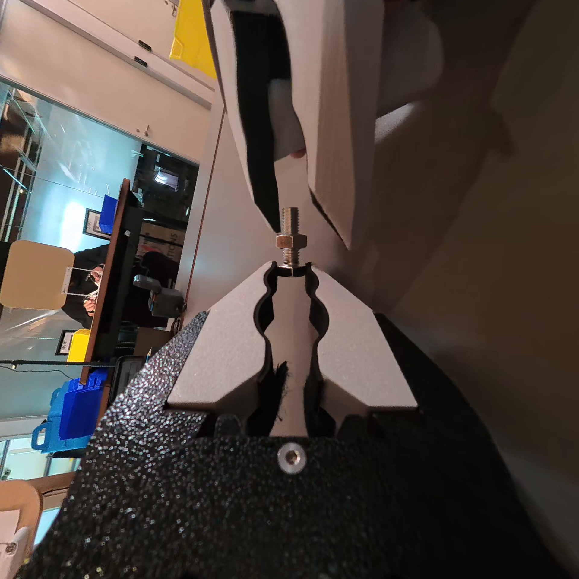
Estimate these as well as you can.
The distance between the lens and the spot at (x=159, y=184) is 3.60 m.
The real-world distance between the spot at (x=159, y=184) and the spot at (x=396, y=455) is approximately 4.35 m.
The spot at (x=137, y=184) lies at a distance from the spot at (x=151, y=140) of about 0.64 m.
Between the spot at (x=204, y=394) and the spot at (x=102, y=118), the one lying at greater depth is the spot at (x=102, y=118).
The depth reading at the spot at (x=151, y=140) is 3.40 m.
